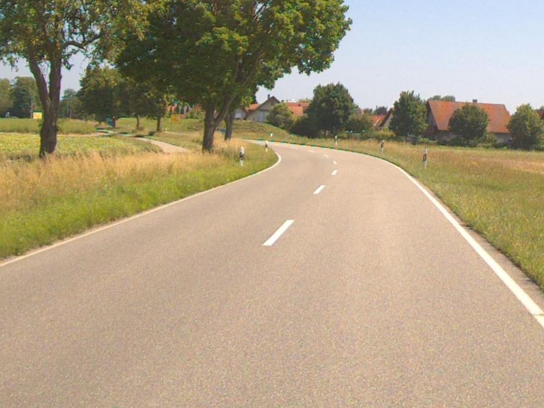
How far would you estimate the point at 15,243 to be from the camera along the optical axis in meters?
13.1

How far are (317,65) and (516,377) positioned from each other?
47.5m

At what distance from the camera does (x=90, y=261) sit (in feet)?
40.5

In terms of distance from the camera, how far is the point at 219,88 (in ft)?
148

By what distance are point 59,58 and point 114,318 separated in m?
19.8

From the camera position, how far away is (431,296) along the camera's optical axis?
933cm

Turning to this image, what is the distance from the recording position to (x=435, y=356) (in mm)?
6968

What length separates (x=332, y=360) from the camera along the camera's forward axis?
676 cm

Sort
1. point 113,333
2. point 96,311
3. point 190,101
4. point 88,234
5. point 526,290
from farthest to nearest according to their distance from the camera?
point 190,101 > point 88,234 > point 526,290 > point 96,311 > point 113,333

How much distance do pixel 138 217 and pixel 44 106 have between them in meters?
10.3

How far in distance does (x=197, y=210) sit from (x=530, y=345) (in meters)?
13.4

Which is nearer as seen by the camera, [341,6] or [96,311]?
[96,311]

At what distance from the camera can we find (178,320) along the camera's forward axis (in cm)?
832

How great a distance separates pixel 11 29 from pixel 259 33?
2382 centimetres

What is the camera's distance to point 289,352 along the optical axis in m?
7.04

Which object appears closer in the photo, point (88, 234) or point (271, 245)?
point (271, 245)

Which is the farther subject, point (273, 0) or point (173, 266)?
point (273, 0)

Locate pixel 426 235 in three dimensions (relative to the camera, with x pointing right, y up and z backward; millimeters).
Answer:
(2325, -466, -14802)

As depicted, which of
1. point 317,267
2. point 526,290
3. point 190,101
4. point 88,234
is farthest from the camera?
point 190,101

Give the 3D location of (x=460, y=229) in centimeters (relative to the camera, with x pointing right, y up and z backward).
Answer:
(303, -40, -1578)

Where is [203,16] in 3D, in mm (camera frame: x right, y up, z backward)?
(-3072, 8003, -44559)

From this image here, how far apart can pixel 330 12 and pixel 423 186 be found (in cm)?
2155

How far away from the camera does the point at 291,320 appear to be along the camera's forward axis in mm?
8210
